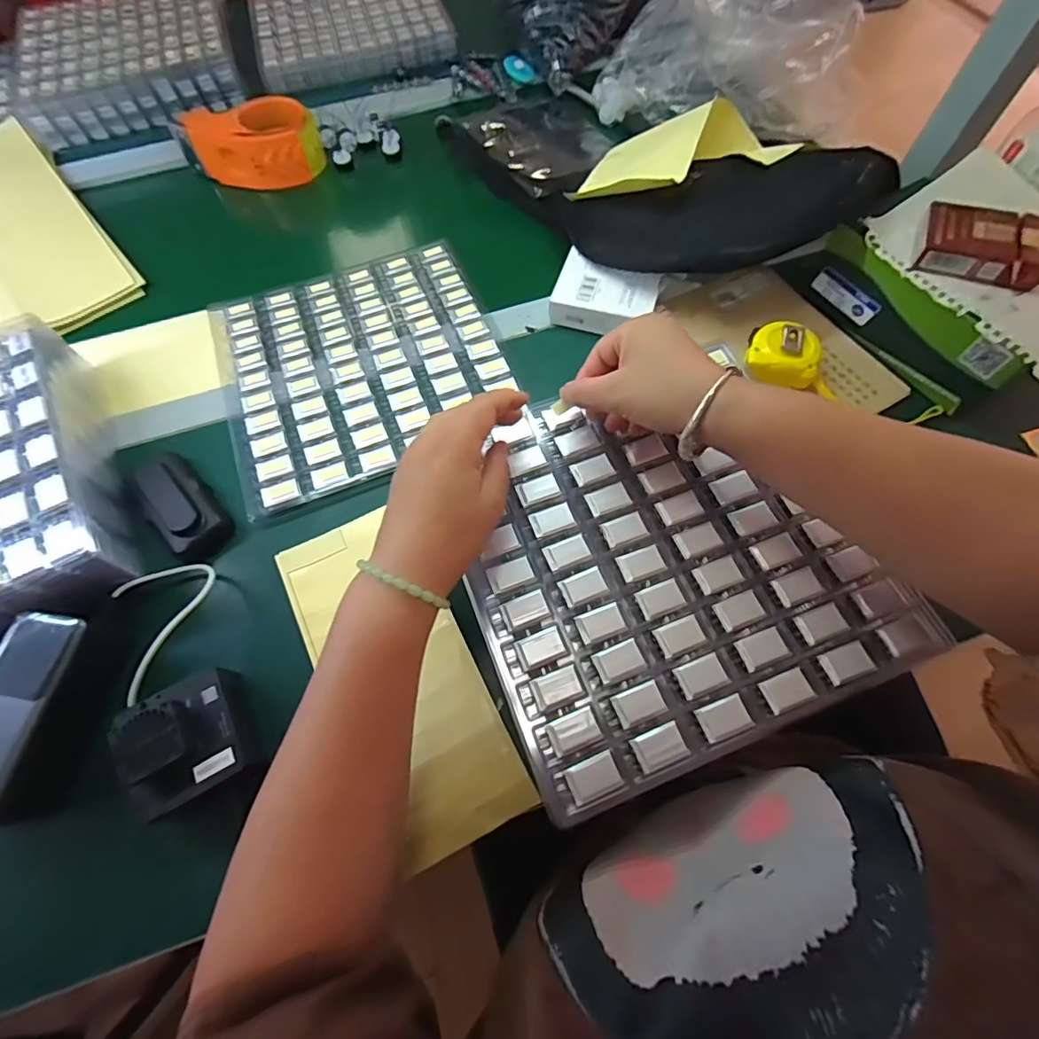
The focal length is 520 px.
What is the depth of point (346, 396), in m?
0.497
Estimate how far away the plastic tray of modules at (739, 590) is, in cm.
35.4
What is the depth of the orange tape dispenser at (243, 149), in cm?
63.2
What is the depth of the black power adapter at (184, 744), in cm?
35.1
